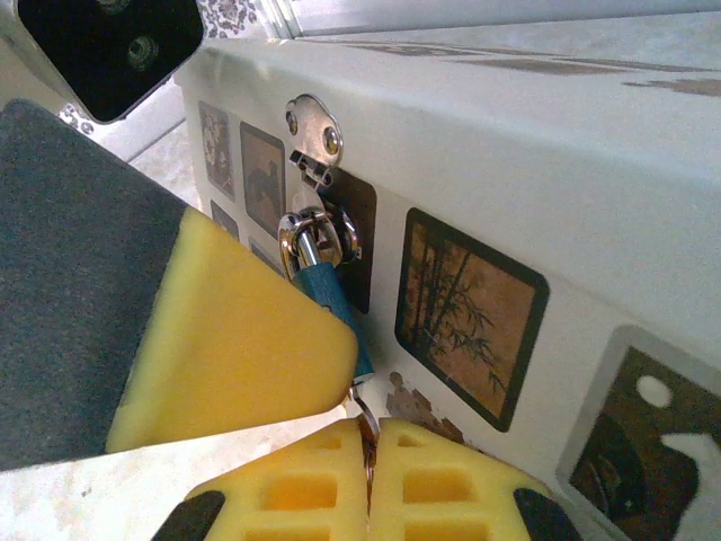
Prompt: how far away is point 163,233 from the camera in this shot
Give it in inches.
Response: 2.5in or so.

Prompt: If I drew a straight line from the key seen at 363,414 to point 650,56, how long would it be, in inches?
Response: 14.2in

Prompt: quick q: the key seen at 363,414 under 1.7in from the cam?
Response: no

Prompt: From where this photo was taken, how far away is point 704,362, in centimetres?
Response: 4.2cm or so.

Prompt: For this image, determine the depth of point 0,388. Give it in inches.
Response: Roughly 2.2in.

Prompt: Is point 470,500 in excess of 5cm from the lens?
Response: yes

